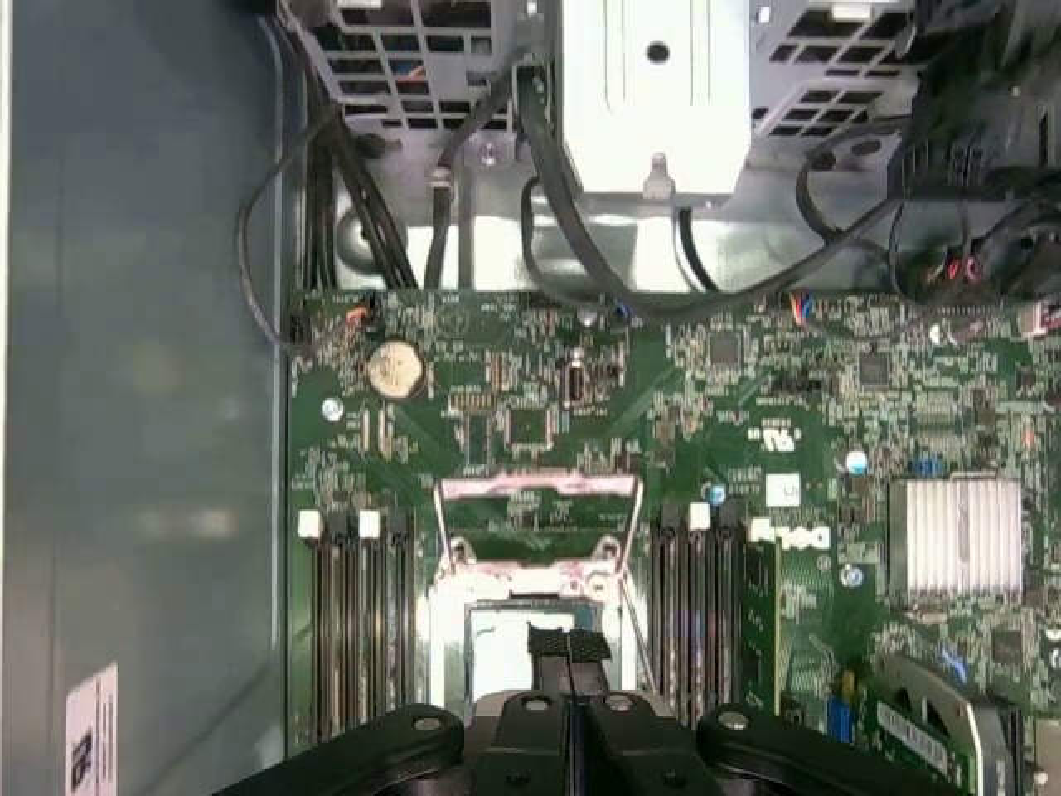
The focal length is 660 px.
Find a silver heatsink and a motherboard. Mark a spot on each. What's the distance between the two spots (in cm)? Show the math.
Silver heatsink: at (955, 531), depth ≈ 24.4 cm
Motherboard: at (798, 518), depth ≈ 25.2 cm
Offset in the image plane ≈ 5.7 cm
Depth offset = 25.2 − 24.4 = 0.8 cm
Distance = √(offset in the image plane² + depth offset²) = √(5.7² + 0.8²) = 5.8 cm
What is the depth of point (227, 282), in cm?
19.9
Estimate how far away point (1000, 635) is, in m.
0.254
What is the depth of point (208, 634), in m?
0.186
